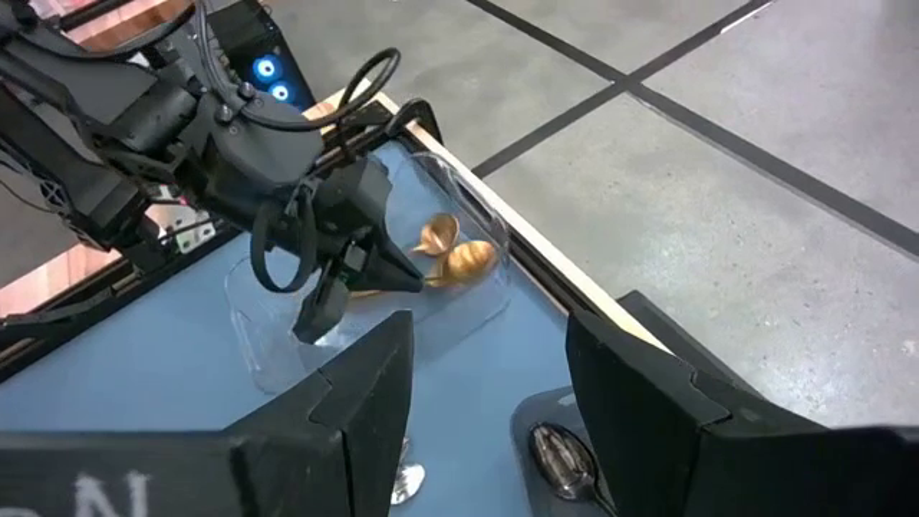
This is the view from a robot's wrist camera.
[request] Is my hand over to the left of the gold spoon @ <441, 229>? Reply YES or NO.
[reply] NO
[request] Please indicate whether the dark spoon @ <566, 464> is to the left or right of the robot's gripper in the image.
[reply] Right
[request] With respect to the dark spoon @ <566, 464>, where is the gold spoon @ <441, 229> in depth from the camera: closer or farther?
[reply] Farther
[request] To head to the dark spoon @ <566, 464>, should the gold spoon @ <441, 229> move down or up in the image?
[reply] Down
